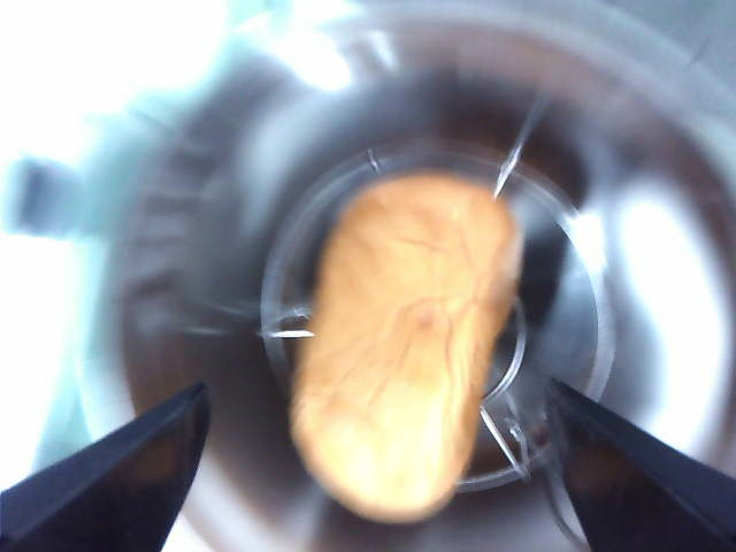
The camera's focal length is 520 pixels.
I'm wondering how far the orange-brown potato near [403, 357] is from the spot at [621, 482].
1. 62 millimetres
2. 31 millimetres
1

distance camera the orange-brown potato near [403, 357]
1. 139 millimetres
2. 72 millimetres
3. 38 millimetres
1

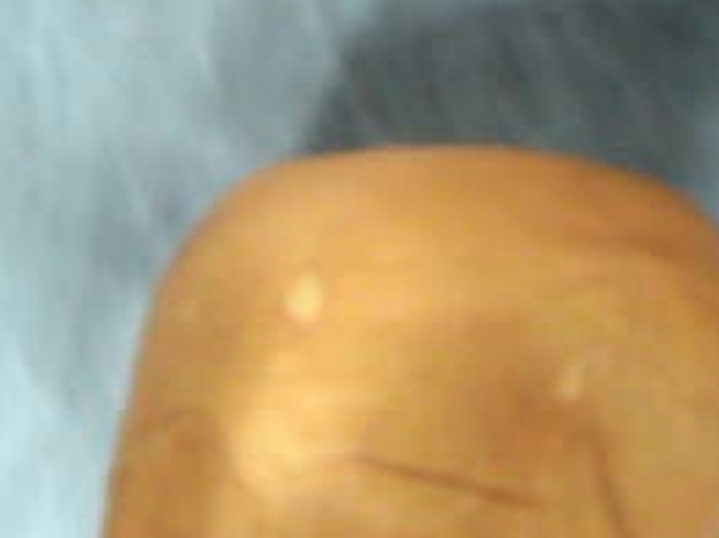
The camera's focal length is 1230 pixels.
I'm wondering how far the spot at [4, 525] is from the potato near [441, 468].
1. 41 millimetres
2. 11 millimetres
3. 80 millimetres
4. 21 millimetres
3

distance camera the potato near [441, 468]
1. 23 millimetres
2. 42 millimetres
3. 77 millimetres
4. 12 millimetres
3

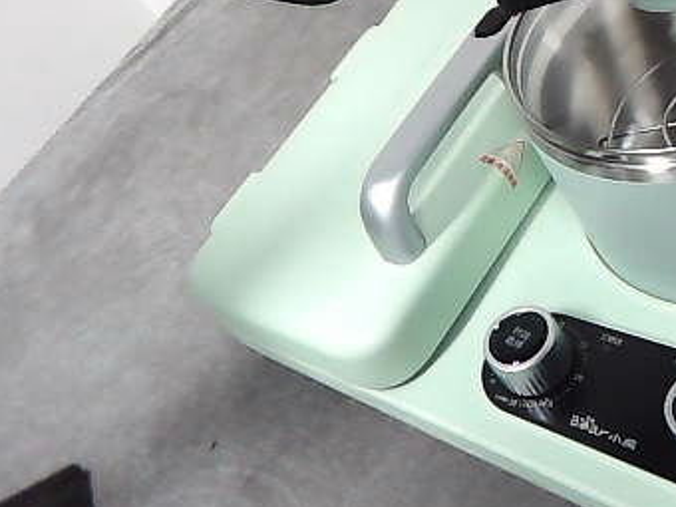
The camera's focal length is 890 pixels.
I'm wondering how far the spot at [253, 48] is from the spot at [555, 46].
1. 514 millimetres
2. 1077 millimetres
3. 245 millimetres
1

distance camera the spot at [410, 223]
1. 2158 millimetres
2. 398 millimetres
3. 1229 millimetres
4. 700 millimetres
2

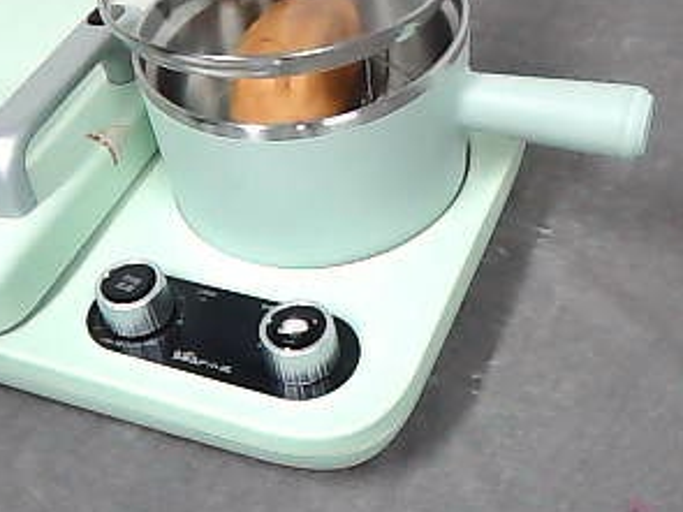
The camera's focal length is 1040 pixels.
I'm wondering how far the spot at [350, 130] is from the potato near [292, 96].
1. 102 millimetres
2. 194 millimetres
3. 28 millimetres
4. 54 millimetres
3

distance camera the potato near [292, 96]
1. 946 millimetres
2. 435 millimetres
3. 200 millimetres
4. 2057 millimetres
2

